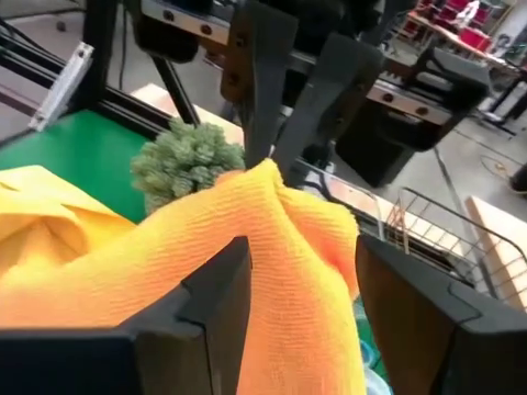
> What's the remaining forward stroke to the orange towel located at x=279, y=275 (cm)?
Around 1.4 cm
> How much do I need to move up or down, in my own frame, to center the gripper on the orange towel located at x=279, y=275 (cm)?
Down: 1.6 cm
> From the jaws, how far left or right is the orange towel located at x=279, y=275 (cm)?
Left: 0.6 cm
